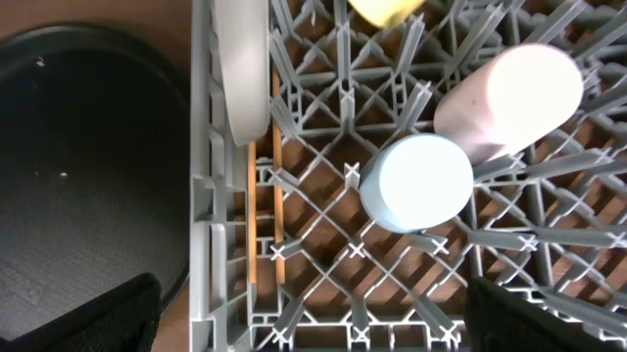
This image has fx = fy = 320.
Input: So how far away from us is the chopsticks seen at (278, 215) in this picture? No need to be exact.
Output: 29 cm
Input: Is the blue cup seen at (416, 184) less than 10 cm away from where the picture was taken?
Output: nope
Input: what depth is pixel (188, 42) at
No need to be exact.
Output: 35 cm
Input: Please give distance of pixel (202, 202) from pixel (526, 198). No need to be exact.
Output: 27 cm
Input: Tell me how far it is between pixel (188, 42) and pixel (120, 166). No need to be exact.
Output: 15 cm
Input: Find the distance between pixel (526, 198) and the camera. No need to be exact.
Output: 28 cm
